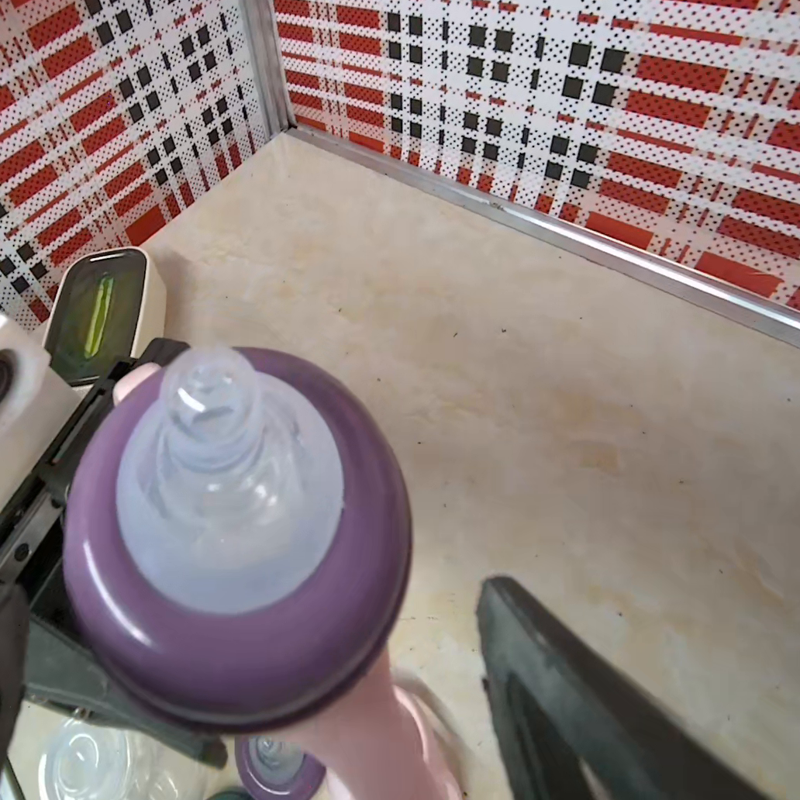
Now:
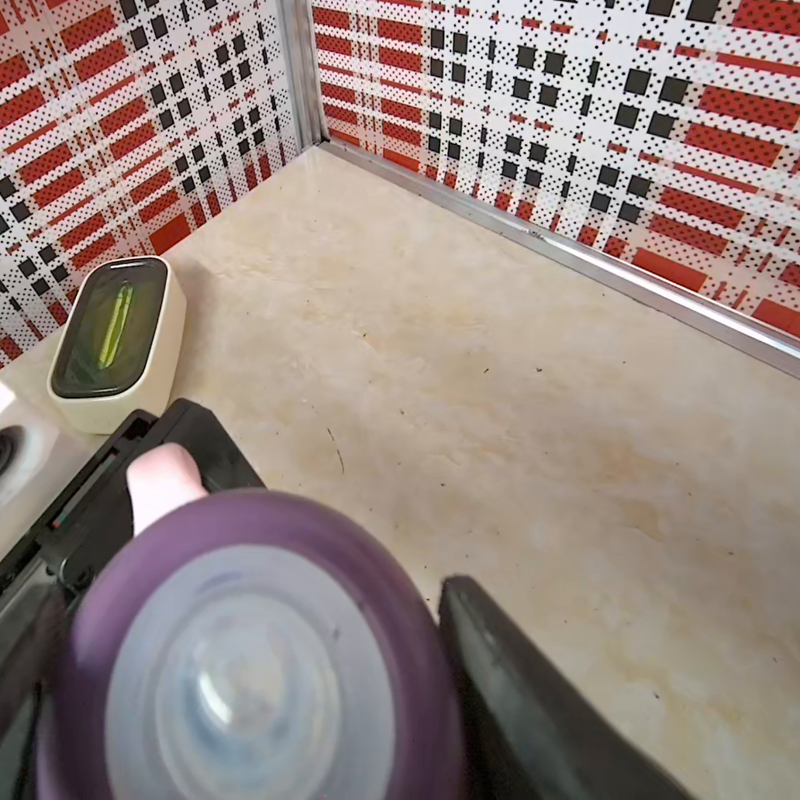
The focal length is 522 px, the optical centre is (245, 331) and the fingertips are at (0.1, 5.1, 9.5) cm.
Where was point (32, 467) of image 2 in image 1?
[29, 392]
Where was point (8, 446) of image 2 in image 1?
[5, 372]
